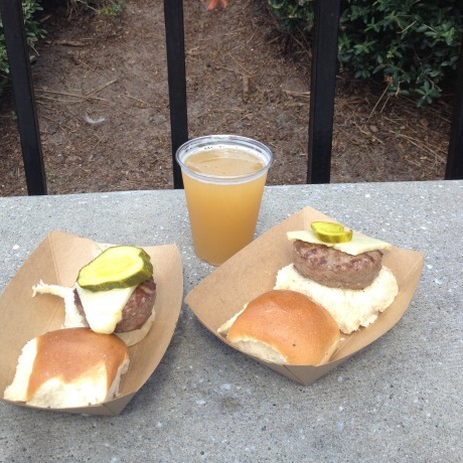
How distant is the melted cheese slice @ (x=346, y=248) from the beef patty @ (x=336, y=266) in inches? Answer: 0.6 inches
please estimate depth for the beef patty @ (x=336, y=266)
Use inches. Answer: 26.8 inches
How much extra depth does the brown paper food tray @ (x=262, y=280) have over the slider bun @ (x=68, y=369) in inches? Answer: 4.7 inches
So which is further, the slider sandwich @ (x=89, y=334) or the plastic cup @ (x=222, y=191)? Answer: the plastic cup
Which sits further from the lens, the melted cheese slice @ (x=346, y=248) or pixel (x=455, y=228)? Answer: pixel (x=455, y=228)
What depth does the camera see pixel (x=204, y=306) at in inches? Answer: 27.1 inches
